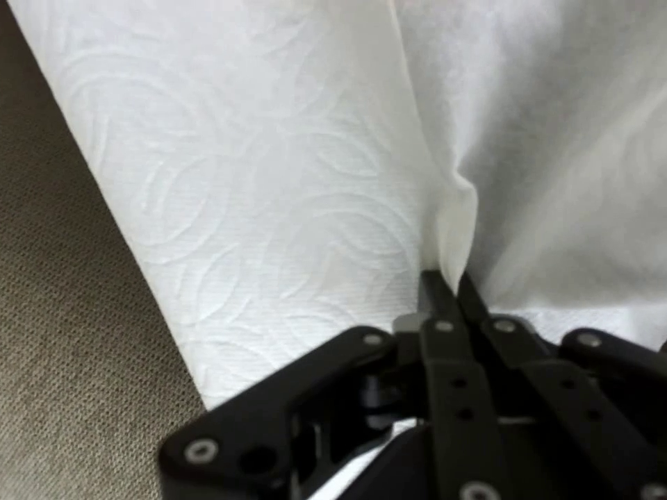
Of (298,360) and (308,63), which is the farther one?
(308,63)

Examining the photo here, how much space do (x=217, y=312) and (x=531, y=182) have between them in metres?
0.125

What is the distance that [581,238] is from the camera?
168 mm

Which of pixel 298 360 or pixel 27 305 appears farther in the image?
pixel 27 305

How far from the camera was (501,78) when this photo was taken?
165 mm

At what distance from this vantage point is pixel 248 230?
0.194 m

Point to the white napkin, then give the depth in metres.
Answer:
(290,187), 0.187 metres

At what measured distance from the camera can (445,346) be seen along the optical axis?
0.117 metres

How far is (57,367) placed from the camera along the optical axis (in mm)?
299

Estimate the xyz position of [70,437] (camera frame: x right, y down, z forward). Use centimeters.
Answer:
(-15.4, 11.0, 30.3)

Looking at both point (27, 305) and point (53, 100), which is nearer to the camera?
point (27, 305)

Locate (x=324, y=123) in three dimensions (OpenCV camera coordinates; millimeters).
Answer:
(-3, -44, 178)

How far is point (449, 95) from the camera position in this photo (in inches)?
6.45

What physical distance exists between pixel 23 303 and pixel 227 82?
8.16 inches

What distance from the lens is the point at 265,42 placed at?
177 millimetres

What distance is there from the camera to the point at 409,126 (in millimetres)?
171

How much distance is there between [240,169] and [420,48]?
76 millimetres
